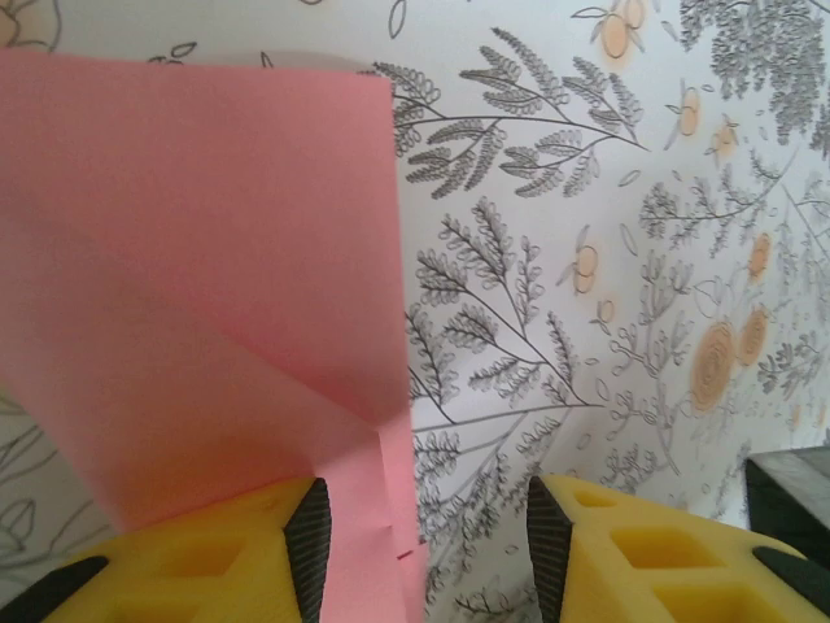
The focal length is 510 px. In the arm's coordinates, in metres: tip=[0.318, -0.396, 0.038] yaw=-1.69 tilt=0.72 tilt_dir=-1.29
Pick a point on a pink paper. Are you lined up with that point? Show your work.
Pink paper: pixel (202, 297)
Where the gripper would land if it went straight down: (376, 462)
Offset right in the picture: about -0.032 m
Offset up in the picture: about 0.039 m
Picture right, in the arm's axes = (cos(yaw), sin(yaw)) = (cos(-1.69), sin(-1.69)) = (-0.119, -0.993)
Picture up, in the arm's axes = (-sin(yaw), cos(yaw)) = (0.993, -0.119)
Move = offset right * picture right + offset up * picture up = -0.032 * (-0.119, -0.993) + 0.039 * (0.993, -0.119) = (0.043, 0.027) m
Goal = tip + move = (0.318, -0.396) + (0.043, 0.027) = (0.361, -0.369) m
Length of the move = sqrt(0.043^2 + 0.027^2) = 0.051 m
Lined up (within 0.02 m)? 0.051 >= 0.02, so no
